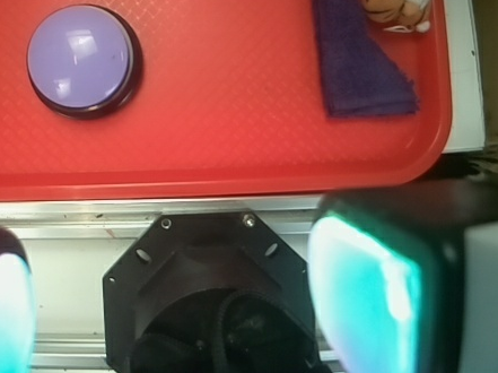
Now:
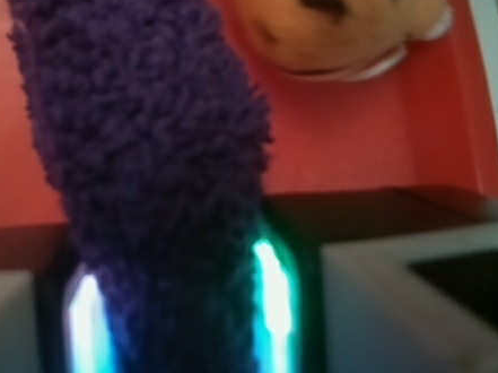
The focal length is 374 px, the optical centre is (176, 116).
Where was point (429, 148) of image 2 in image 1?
[421, 63]
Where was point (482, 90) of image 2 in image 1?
[442, 43]
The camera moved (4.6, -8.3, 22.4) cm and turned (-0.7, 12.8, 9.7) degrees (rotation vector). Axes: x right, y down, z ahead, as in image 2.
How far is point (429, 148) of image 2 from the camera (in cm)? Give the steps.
In image 1: (421, 63)
Lens distortion: too large to triangulate
Depth by eye: about 10.6 cm
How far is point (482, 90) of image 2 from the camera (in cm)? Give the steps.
In image 1: (442, 43)
Lens distortion: too large to triangulate
Depth by eye: about 9.8 cm
